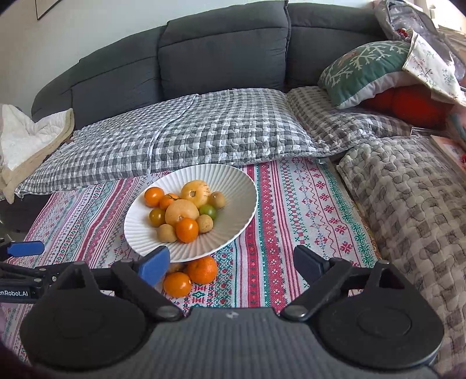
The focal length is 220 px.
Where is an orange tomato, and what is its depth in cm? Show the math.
Pixel: (186, 229)
Opposite edges: (175, 230), (198, 230)
Apparent size = 198 - 175 = 23 px
Actual size ≈ 3.2 cm
Depth = focal length × actual size / apparent size = 220 × 3.2 / 23 = 30.6 cm
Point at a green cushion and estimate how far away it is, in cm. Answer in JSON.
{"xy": [367, 70], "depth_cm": 36.0}
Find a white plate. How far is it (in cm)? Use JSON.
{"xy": [230, 180], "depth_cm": 36.5}
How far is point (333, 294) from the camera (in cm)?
6.4
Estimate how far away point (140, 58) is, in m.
0.84
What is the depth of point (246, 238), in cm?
29.5
